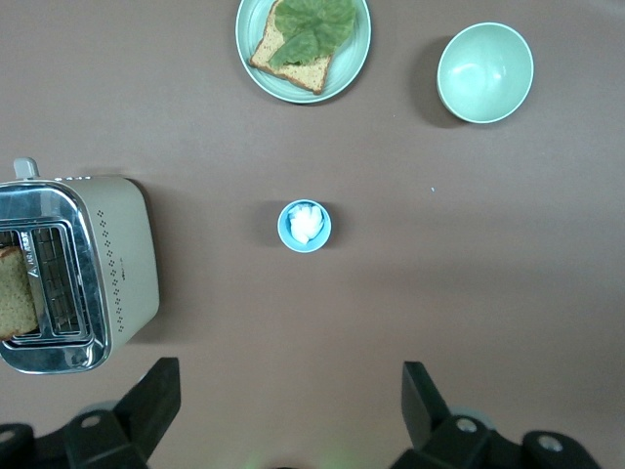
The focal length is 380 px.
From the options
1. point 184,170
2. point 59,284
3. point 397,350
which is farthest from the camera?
point 397,350

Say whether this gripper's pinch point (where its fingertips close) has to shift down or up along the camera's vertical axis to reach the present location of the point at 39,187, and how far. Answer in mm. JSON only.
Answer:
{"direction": "up", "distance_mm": 125}

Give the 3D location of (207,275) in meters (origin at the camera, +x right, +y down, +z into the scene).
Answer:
(-0.184, 0.062, 0.646)

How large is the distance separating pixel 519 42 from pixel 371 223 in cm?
33.3

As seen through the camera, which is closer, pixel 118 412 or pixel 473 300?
pixel 118 412

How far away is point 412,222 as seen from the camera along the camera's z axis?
624mm

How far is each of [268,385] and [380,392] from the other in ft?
0.67

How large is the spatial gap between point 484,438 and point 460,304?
588mm

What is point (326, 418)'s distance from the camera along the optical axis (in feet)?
2.27

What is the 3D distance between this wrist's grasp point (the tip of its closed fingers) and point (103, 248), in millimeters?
419

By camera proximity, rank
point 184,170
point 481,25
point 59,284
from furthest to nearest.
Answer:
point 184,170, point 481,25, point 59,284

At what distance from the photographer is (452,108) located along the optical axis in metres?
0.56

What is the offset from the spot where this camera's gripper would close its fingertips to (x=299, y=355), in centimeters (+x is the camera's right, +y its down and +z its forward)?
(-1.8, 14.4, 50.6)

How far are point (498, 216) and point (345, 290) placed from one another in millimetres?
281

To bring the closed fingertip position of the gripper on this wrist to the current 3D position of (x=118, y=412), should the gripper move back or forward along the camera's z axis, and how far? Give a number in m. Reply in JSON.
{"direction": "back", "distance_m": 0.050}

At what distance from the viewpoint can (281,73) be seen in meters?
0.57

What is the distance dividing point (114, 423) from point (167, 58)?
0.61m

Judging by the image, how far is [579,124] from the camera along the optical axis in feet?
1.94

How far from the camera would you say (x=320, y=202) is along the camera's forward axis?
621 millimetres

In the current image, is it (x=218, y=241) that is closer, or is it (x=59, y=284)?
(x=59, y=284)

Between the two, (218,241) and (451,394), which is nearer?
(218,241)

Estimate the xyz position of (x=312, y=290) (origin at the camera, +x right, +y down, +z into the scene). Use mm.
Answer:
(-4, 89, 649)

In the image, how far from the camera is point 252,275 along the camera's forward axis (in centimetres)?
64.5

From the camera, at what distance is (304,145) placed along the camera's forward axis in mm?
604

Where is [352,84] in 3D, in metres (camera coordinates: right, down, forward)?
(0.057, -0.239, 0.585)

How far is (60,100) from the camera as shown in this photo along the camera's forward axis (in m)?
0.59

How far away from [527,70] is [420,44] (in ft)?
0.52
